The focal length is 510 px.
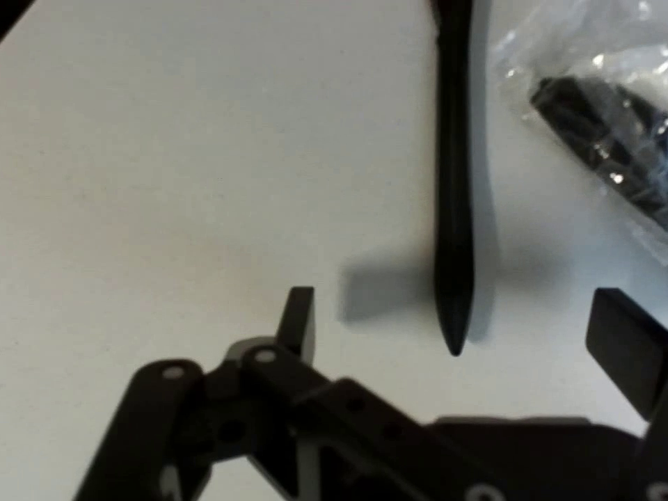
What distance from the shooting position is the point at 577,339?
182 millimetres

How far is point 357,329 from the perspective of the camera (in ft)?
0.582

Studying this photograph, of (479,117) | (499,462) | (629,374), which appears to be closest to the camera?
(499,462)

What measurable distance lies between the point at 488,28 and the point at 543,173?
4.8cm

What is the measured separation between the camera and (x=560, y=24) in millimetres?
148

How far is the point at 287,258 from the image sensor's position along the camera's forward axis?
6.62 inches

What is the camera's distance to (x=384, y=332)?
0.584 ft

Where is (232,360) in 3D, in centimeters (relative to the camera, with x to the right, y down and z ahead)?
(-2.4, 2.6, 12.2)

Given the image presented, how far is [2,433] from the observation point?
18.6 cm

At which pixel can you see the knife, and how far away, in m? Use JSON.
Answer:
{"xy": [454, 181], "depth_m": 0.157}

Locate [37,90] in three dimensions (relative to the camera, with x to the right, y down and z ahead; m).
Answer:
(-0.084, -0.046, 0.149)

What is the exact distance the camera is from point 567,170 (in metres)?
0.162

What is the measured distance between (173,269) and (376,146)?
7.6cm

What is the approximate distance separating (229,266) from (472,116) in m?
0.091

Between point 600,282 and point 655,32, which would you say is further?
point 600,282

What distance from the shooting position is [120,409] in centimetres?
9.8

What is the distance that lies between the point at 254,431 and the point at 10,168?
0.109 meters

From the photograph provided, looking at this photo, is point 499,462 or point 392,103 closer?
point 499,462
